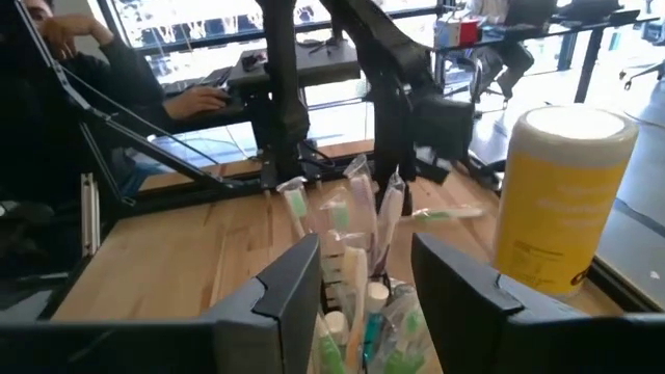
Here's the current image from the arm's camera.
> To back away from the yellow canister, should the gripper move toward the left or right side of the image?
left
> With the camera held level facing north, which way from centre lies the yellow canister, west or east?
east
